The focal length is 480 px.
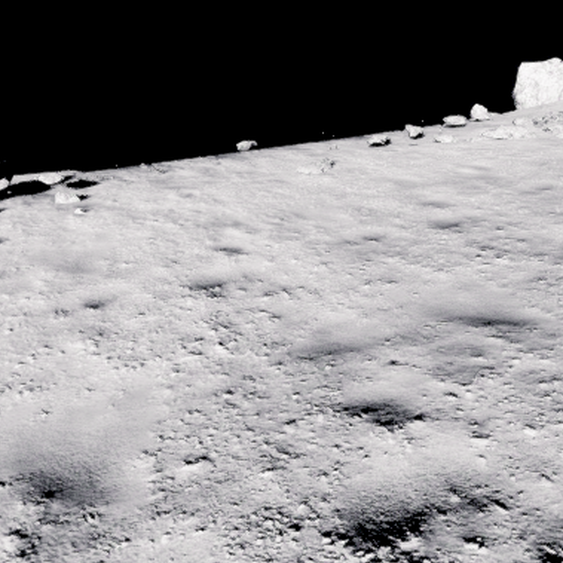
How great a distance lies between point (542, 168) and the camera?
32.4 ft

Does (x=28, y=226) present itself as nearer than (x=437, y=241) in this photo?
No

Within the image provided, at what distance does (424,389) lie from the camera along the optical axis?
4075 millimetres

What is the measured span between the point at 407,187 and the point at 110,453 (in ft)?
25.7

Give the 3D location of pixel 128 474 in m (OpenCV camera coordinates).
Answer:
(-1.06, 1.34, 3.75)

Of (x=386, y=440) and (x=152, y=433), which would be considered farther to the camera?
(x=152, y=433)

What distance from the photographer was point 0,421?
4.64 metres

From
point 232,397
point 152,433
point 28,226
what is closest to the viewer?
point 152,433

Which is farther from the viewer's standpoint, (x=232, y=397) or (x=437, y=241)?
(x=437, y=241)

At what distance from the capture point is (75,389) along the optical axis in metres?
4.92

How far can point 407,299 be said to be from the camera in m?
5.87

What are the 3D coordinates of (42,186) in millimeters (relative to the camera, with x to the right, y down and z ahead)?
(-5796, -2411, 12094)

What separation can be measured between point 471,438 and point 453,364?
1011 millimetres

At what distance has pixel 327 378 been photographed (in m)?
4.50

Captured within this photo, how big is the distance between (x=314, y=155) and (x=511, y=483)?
451 inches

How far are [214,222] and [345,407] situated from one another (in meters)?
5.39

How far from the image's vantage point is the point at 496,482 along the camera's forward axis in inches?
121

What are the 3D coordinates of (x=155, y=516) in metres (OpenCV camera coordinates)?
(-0.77, 1.45, 3.34)

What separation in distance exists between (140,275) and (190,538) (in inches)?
172

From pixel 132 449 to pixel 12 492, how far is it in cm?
80

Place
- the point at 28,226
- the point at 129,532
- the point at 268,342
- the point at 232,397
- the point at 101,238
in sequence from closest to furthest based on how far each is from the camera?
1. the point at 129,532
2. the point at 232,397
3. the point at 268,342
4. the point at 101,238
5. the point at 28,226

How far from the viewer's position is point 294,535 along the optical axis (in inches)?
118

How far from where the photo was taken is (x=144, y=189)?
36.2 ft
